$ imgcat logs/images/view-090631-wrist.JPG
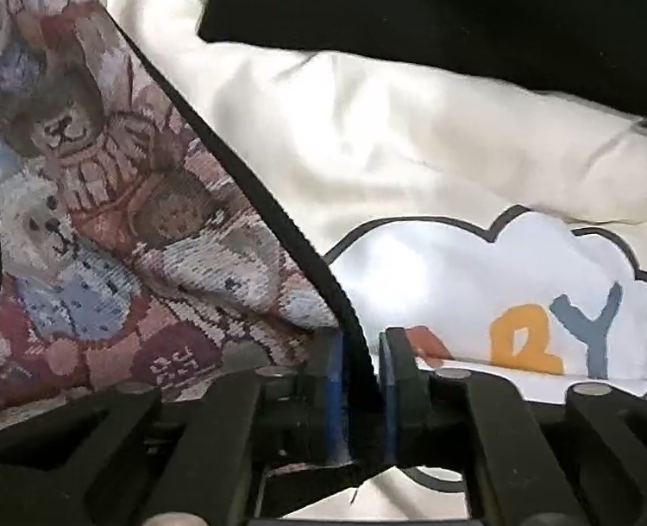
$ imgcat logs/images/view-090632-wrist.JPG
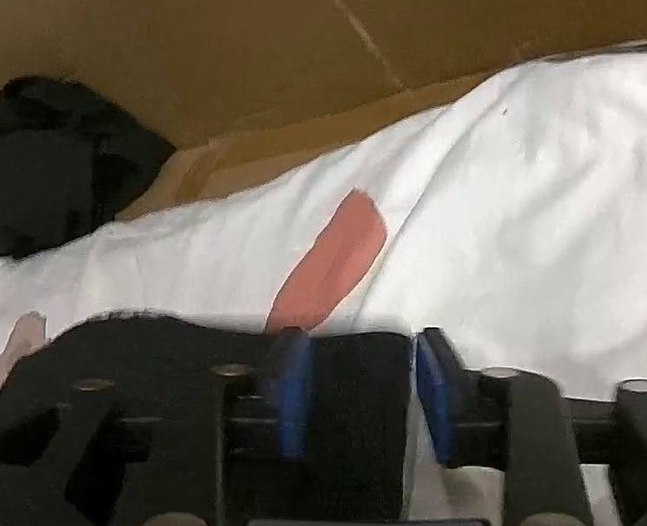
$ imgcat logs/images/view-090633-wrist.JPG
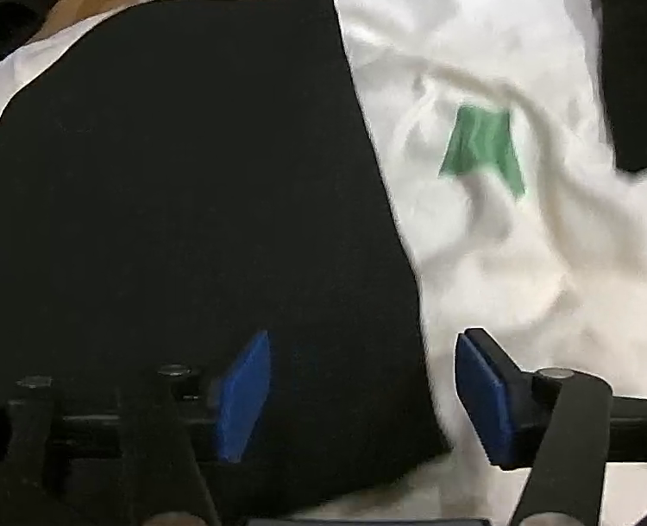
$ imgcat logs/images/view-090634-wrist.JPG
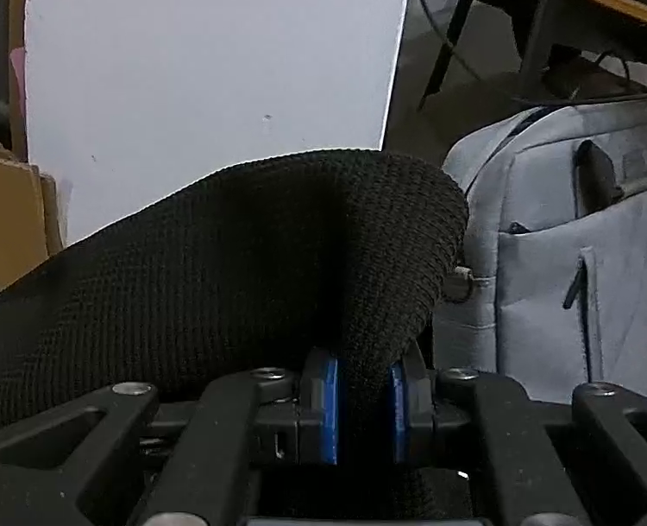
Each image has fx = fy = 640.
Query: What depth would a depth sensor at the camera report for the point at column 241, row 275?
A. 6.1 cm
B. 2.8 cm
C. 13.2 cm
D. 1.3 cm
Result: C. 13.2 cm
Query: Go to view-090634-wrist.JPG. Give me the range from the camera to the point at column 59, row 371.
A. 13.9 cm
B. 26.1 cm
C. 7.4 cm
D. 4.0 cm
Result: A. 13.9 cm
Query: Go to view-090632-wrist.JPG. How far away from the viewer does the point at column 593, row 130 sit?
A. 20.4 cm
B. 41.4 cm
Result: A. 20.4 cm
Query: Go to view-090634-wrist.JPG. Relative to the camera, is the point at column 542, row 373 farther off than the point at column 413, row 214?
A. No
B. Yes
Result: B. Yes
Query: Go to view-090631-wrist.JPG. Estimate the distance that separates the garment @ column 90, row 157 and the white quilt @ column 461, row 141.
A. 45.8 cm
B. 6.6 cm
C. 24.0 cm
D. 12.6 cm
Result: D. 12.6 cm
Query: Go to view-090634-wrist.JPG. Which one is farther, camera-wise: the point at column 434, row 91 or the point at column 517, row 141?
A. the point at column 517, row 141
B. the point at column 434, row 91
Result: B. the point at column 434, row 91
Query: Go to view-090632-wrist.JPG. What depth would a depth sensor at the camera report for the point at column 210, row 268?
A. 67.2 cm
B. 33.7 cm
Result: B. 33.7 cm
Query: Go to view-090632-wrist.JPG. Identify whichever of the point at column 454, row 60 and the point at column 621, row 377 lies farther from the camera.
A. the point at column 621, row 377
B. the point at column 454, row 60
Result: B. the point at column 454, row 60
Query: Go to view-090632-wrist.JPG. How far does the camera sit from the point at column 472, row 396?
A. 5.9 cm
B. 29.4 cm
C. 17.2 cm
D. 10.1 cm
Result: D. 10.1 cm
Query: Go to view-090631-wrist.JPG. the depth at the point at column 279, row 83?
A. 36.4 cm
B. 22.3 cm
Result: B. 22.3 cm
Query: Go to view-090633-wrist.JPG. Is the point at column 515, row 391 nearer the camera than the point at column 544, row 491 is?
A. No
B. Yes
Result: A. No
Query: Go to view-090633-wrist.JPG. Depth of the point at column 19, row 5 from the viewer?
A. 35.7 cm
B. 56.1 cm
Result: B. 56.1 cm
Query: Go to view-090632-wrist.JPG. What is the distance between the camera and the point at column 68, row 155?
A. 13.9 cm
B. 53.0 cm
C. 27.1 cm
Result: B. 53.0 cm
